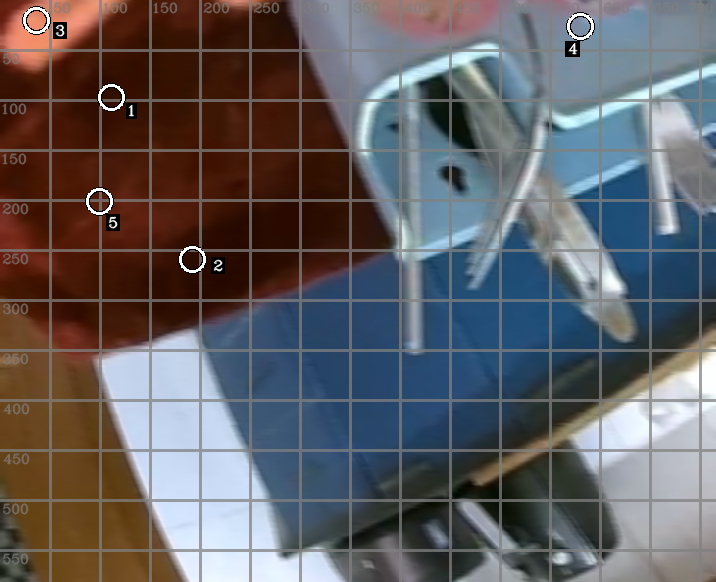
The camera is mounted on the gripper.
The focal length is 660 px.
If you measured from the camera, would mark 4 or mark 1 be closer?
Mark 4.

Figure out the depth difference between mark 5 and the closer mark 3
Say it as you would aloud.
Eighty-nine millimetres.

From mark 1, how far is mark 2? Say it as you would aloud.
One hundred fifty-five millimetres.

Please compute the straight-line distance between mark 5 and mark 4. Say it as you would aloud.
Two hundred thirty millimetres.

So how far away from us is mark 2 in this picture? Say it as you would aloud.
Three hundred ninety-seven millimetres.

